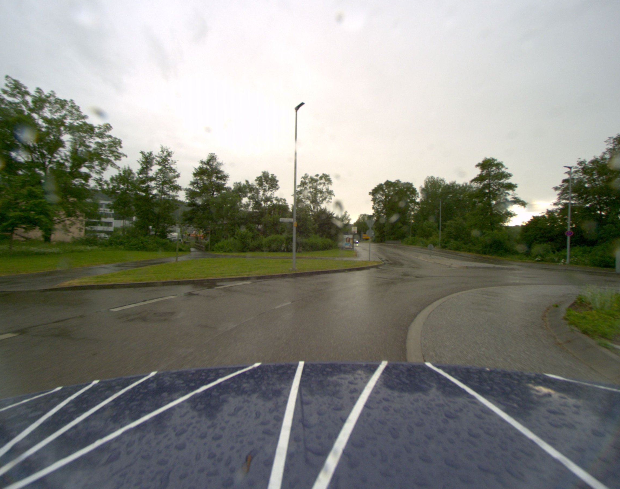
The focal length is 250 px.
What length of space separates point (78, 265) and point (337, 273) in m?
15.1

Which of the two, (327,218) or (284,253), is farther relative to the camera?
(327,218)

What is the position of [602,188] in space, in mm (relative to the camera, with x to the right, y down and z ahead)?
(23030, -4424, 20138)

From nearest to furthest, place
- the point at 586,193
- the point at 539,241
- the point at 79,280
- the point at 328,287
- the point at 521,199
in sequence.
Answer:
the point at 328,287 < the point at 79,280 < the point at 586,193 < the point at 539,241 < the point at 521,199

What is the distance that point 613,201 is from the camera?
66.4 feet

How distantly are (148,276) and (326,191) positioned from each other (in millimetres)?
47301

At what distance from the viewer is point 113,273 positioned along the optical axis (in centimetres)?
1246

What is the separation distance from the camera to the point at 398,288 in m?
9.44

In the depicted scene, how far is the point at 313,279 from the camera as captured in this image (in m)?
11.8

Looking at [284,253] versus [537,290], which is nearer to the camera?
[537,290]

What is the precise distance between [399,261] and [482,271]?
8240mm

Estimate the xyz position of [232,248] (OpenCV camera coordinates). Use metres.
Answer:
(-9.41, 0.42, 29.33)

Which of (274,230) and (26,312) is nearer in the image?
(26,312)

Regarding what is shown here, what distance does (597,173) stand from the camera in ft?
73.0

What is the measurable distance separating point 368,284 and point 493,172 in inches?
1190

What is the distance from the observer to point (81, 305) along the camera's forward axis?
640 cm

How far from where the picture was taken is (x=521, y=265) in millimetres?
23149

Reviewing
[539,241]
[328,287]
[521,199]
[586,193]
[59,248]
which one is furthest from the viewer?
[521,199]

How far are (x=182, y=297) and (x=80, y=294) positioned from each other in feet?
12.2

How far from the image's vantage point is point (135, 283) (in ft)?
28.6

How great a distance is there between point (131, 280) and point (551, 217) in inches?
1426

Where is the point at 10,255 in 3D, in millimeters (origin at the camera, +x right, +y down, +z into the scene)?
(-20048, 693, 15824)

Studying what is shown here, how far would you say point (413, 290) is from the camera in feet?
29.9
